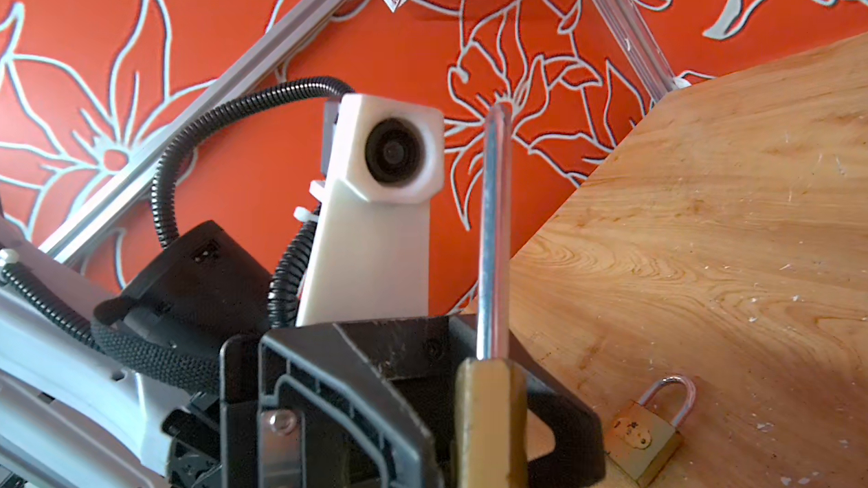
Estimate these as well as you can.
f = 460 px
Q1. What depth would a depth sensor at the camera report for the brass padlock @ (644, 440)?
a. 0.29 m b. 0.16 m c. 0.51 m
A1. a

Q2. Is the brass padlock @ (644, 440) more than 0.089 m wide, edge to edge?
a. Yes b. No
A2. b

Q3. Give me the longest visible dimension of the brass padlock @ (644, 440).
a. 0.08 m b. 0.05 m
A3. a

